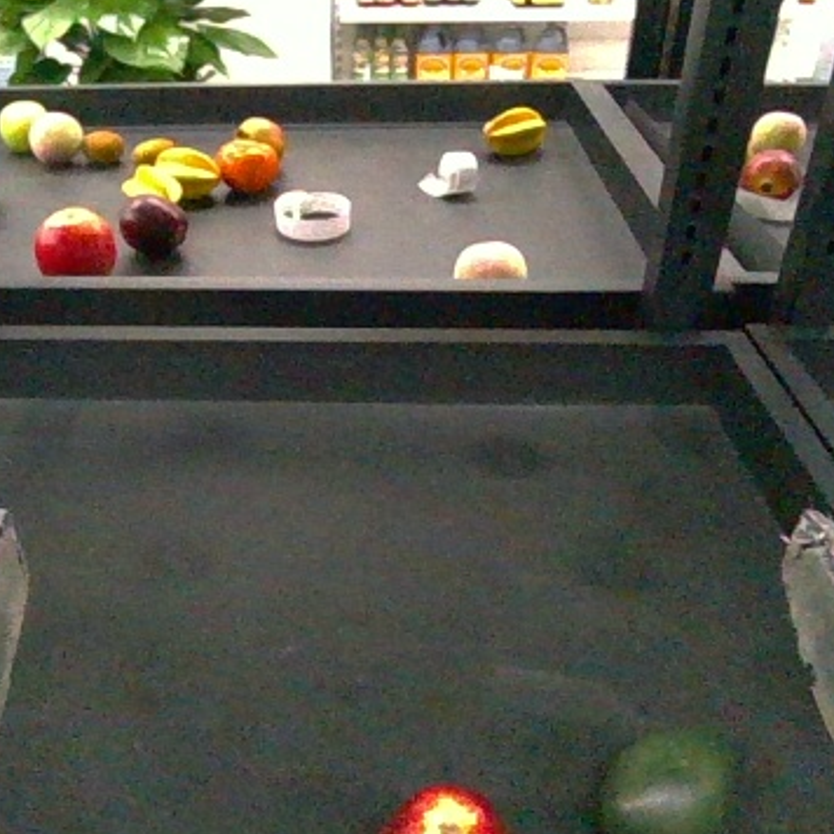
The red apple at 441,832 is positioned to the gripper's right.
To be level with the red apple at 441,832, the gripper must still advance 193 millimeters.
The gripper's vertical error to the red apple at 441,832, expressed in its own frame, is 372 millimeters down.
